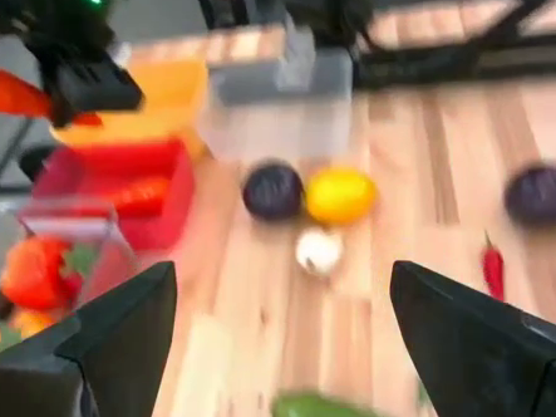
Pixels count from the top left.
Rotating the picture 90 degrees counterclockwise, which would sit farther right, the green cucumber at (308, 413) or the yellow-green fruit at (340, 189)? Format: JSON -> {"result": "the green cucumber"}
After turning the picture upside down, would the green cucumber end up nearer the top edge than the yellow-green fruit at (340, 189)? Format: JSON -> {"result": "yes"}
